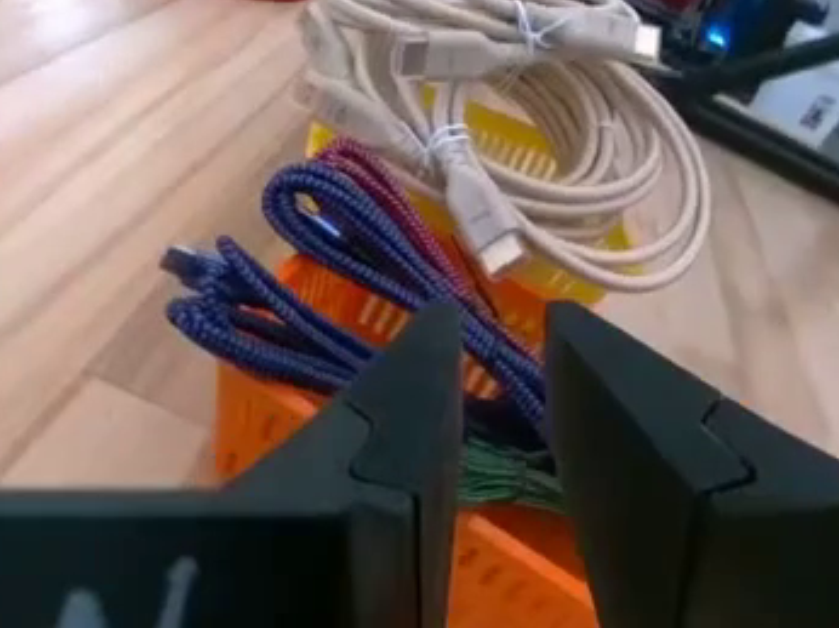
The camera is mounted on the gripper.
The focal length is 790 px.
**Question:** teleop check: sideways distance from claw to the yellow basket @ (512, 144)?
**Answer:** 29 millimeters to the right.

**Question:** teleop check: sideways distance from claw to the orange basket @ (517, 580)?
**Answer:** 10 millimeters to the right.

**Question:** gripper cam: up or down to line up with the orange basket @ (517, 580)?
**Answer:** Down.

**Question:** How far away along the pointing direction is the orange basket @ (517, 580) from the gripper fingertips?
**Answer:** 55 millimeters.

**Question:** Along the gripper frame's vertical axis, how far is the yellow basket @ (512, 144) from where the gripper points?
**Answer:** 57 millimeters down.

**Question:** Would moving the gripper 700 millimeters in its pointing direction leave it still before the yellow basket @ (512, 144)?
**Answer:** No.

